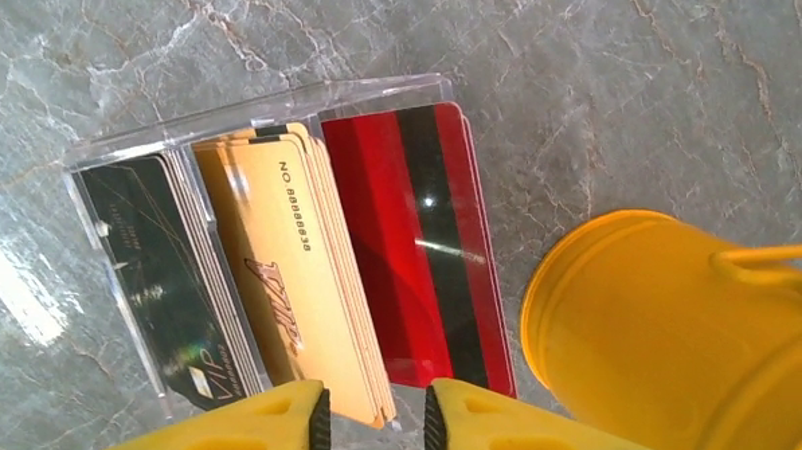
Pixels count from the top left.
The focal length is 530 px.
- distance left right from fingers to the tan-orange credit card at pixel (259,186) (centimetres)?
- Left 3.2 centimeters.
- How much approach distance remains between the fingertips and the tan-orange credit card at pixel (259,186) (centimetres)?
- 5.9 centimeters.
- Looking at this wrist-camera photo, should the end effector go up or down to be pointed right at the tan-orange credit card at pixel (259,186)?
- Up.
